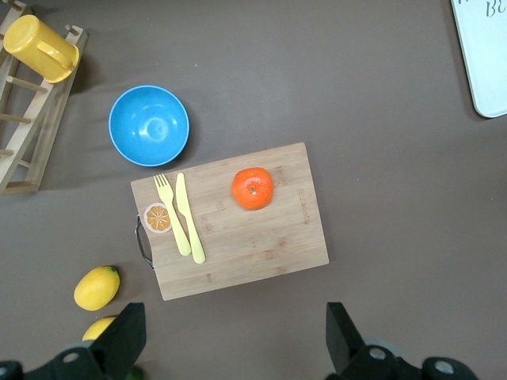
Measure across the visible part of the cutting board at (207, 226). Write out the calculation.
Actual span ≈ 32.4 cm
Opposite edges: (148, 240), (317, 203)
Apparent span = √((317 - 148)² + (240 - 203)²) = 173 px
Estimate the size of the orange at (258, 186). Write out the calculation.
Actual span ≈ 7.2 cm
Opposite edges: (232, 193), (273, 183)
Apparent span = √((273 - 232)² + (193 - 183)²) = 42 px
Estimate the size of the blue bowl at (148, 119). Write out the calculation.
Actual span ≈ 13.5 cm
Opposite edges: (148, 85), (148, 165)
Apparent span = 165 - 85 = 80 px
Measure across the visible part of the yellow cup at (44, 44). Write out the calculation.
Actual span ≈ 6.4 cm
Opposite edges: (28, 66), (54, 32)
Apparent span = √((54 - 28)² + (66 - 32)²) = 43 px
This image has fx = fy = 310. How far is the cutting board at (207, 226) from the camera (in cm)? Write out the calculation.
Depth = focal length · actual span / apparent span = 310 · 32.4 / 173 = 58.1 cm
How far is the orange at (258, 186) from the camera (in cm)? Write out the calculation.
Depth = focal length · actual span / apparent span = 310 · 7.2 / 42 = 53.1 cm
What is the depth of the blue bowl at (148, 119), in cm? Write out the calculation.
Depth = focal length · actual span / apparent span = 310 · 13.5 / 80 = 52.3 cm
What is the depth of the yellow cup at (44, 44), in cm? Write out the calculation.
Depth = focal length · actual span / apparent span = 310 · 6.4 / 43 = 46.1 cm
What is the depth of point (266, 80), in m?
0.565
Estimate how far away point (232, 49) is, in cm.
55.8
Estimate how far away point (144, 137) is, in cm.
55.5
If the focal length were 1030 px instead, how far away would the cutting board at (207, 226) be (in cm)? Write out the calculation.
Depth = focal length · actual span / apparent span = 1030 · 32.4 / 173 = 192.9 cm
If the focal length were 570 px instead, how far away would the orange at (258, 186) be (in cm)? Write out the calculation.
Depth = focal length · actual span / apparent span = 570 · 7.2 / 42 = 97.7 cm
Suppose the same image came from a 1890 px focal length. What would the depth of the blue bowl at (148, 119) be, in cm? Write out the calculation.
Depth = focal length · actual span / apparent span = 1890 · 13.5 / 80 = 318.9 cm
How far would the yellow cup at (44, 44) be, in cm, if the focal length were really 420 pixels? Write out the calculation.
Depth = focal length · actual span / apparent span = 420 · 6.4 / 43 = 62.5 cm
